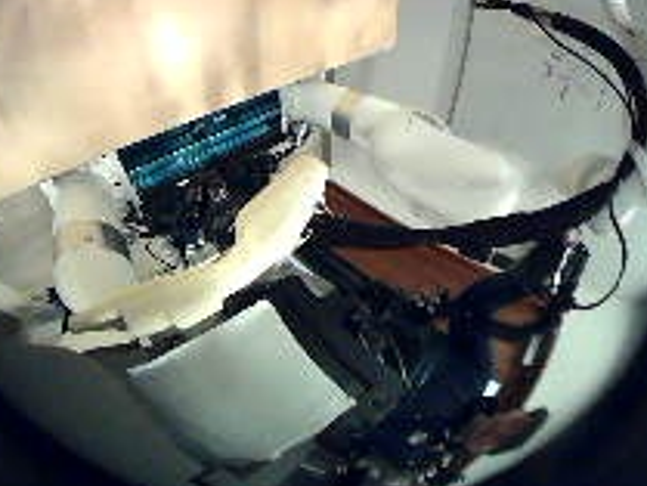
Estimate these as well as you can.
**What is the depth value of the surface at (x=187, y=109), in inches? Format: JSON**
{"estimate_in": 10.3}

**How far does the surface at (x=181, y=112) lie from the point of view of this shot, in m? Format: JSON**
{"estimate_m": 0.260}

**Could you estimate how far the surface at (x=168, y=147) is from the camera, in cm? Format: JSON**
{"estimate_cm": 33.7}

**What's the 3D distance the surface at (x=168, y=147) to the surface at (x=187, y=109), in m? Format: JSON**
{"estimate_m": 0.107}

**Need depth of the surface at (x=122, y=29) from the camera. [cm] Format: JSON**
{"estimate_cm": 12.5}

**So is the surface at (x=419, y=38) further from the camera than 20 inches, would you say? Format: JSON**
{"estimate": true}

